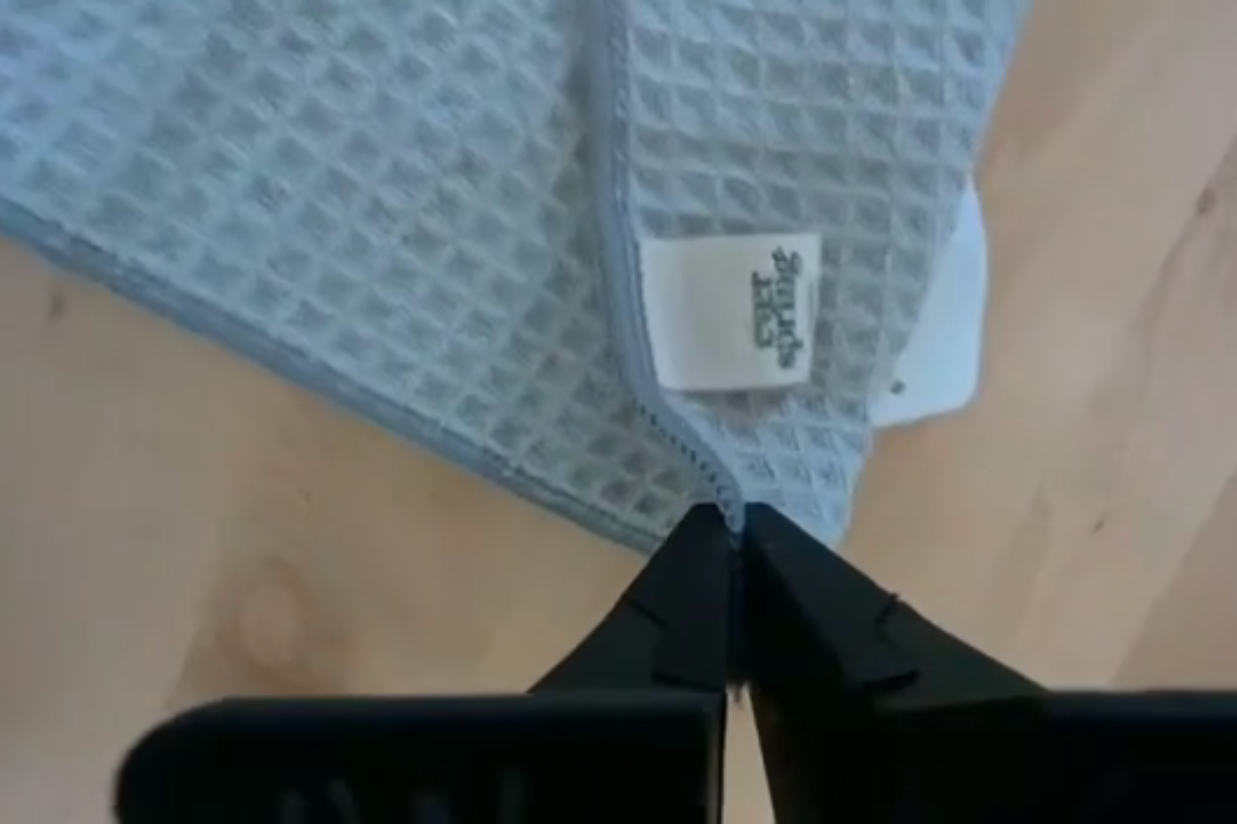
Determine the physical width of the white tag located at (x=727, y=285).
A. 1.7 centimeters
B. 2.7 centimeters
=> B.
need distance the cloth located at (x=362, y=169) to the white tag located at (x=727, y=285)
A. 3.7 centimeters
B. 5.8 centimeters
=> B.
